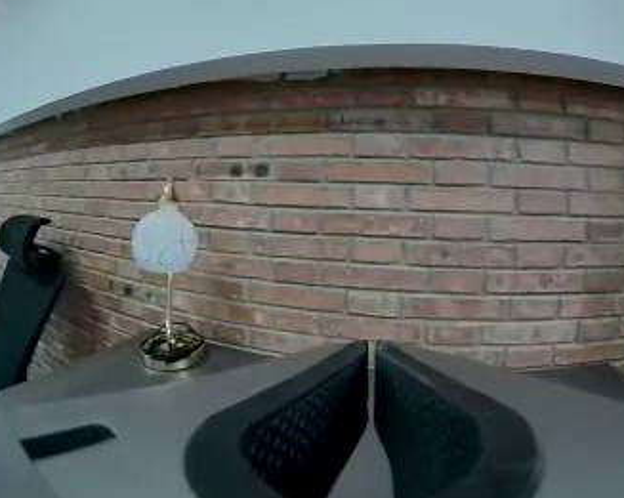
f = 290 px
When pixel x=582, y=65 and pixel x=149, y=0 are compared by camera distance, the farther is pixel x=149, y=0.
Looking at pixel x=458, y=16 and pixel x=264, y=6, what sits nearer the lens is pixel x=458, y=16.
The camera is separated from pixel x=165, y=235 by 53.5 cm.
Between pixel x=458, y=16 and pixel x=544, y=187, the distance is 40.1 cm.
